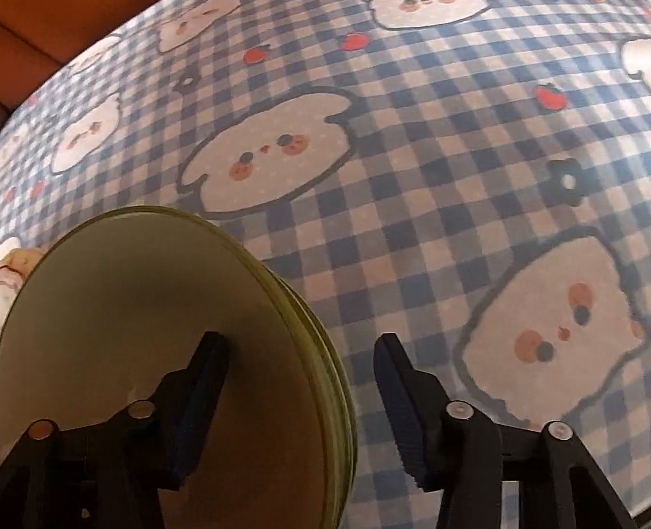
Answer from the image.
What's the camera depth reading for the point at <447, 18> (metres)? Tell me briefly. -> About 0.211 meters from the camera.
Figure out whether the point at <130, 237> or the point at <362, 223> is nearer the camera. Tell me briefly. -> Looks like the point at <130, 237>.
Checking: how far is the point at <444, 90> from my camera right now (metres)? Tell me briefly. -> I'd estimate 0.191 meters.
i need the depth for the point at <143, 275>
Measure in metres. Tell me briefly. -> That's 0.102 meters.
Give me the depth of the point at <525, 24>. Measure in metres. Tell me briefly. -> That's 0.194 meters.
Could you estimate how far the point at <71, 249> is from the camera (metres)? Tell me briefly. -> 0.094 meters.
